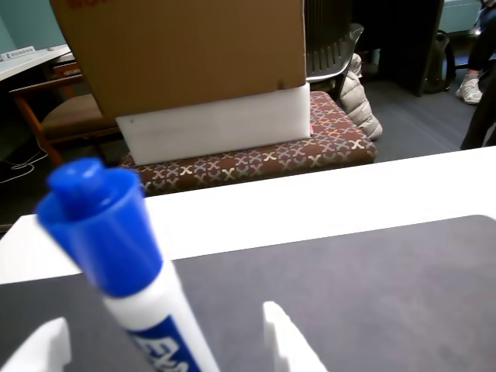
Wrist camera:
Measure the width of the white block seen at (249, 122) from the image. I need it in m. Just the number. 0.109
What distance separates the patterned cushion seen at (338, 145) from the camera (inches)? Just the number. 21.8
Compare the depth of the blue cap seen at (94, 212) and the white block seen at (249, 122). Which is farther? white block
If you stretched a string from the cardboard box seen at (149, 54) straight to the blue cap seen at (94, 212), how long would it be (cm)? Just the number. 51.4
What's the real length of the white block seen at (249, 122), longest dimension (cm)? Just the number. 39.4
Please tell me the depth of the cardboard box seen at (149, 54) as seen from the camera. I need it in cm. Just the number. 47.8
